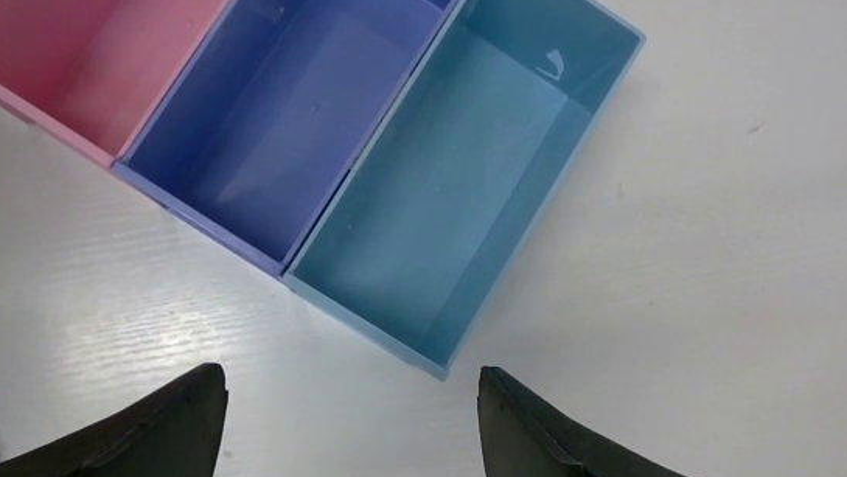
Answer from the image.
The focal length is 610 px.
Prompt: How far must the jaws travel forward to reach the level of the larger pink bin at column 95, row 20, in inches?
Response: 8.1in

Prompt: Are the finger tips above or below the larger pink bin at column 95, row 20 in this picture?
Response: below

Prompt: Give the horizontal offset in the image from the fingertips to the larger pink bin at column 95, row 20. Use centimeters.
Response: 12.8cm left

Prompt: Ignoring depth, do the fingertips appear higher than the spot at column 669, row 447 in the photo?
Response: yes

